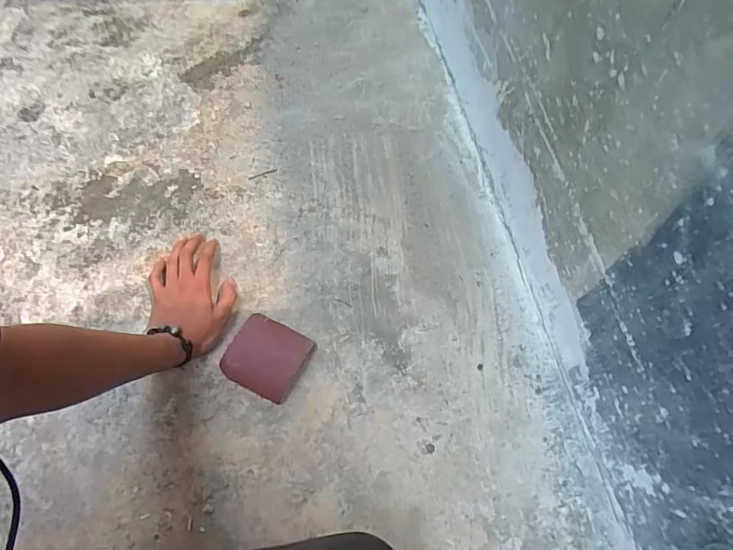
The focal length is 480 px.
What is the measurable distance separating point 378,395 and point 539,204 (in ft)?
1.072

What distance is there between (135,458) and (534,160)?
63.0 centimetres

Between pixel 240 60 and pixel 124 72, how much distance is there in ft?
0.681

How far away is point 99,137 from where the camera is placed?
77.5cm

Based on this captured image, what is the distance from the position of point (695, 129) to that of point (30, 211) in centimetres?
84.1

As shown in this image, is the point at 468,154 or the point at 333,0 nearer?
the point at 468,154

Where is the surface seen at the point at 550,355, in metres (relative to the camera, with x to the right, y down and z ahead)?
(0.249, 0.110, 0.663)

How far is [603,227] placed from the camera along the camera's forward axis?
0.503 meters

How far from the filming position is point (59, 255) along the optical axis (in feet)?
2.254

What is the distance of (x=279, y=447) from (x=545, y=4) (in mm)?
601

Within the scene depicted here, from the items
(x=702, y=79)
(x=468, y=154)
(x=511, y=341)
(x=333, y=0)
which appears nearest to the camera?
(x=702, y=79)

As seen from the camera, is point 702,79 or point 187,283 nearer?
point 702,79

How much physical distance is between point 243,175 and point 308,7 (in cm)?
41.1

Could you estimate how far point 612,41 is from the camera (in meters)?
0.436

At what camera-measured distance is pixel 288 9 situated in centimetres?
93.3

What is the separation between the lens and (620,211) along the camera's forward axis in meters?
0.472

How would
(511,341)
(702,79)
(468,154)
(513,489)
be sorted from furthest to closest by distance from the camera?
(468,154), (511,341), (513,489), (702,79)

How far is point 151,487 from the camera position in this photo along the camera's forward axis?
0.572 metres

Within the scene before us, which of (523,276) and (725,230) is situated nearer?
(725,230)

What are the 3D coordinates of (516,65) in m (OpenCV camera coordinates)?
(0.194, -0.274, 0.632)

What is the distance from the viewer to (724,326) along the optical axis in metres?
0.375

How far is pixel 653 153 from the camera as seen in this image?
41.5 centimetres

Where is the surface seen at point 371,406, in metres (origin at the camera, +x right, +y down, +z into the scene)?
(0.005, 0.173, 0.626)
